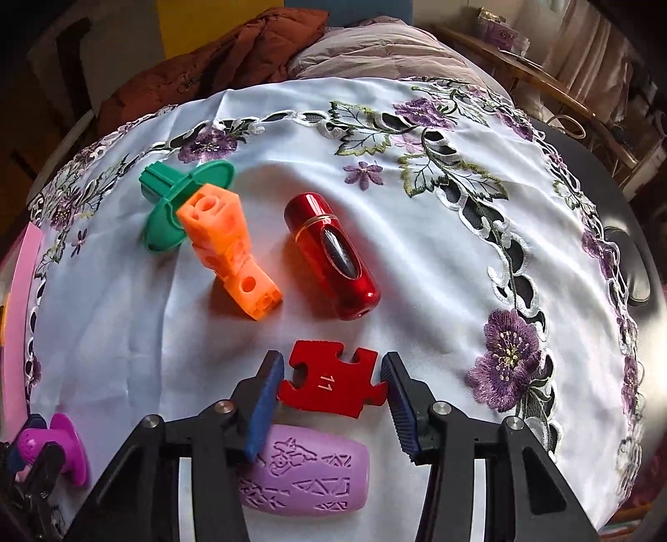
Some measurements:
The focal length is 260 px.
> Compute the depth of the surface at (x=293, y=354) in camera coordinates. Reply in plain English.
It's about 0.113 m away.
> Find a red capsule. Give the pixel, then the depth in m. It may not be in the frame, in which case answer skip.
(x=334, y=254), 0.119 m
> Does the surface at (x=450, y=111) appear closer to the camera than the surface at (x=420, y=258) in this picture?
No.
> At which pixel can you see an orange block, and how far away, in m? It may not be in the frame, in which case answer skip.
(x=229, y=246), 0.102 m
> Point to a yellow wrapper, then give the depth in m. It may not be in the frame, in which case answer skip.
skip
